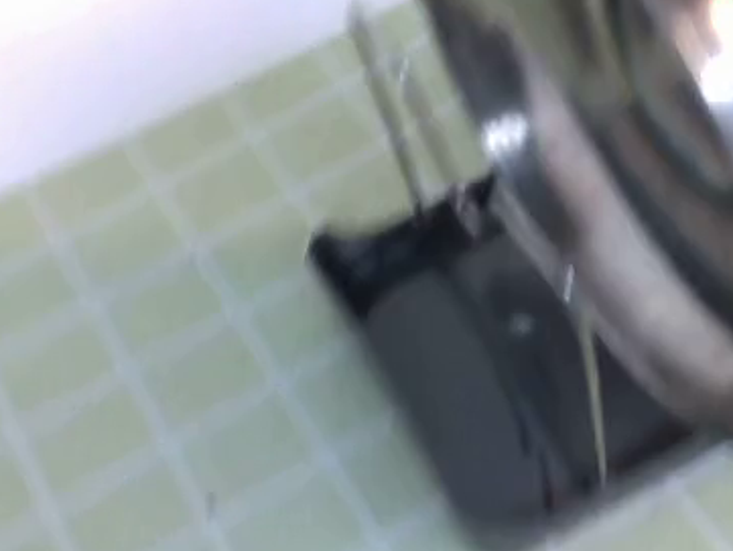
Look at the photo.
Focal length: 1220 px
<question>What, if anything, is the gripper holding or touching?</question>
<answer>It cannot be determined from this view</answer>
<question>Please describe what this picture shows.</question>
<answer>A blurred close view shows a dark object with thin metal wires on a yellow-green surface with a pale grid pattern, with a shiny, curved object at the upper right.</answer>
<question>How far away does the spot at pixel x=628, y=405 sit from the point where this was shot (cm)?</question>
<answer>~45.4 centimetres.</answer>
<question>What's the z-distance of the spot at pixel x=616, y=19 from the camera (cm)?</question>
<answer>~37.7 centimetres.</answer>
<question>I'm trying to figure out if the spot at pixel x=191, y=145 or the spot seen at x=652, y=194 is closer to the camera. Which?</question>
<answer>The spot seen at x=652, y=194.</answer>
<question>Check if the spot at pixel x=723, y=413 is closer to camera than the spot at pixel x=421, y=432. (yes/no)</question>
<answer>Yes.</answer>
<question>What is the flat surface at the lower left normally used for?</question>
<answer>Placing objects on</answer>
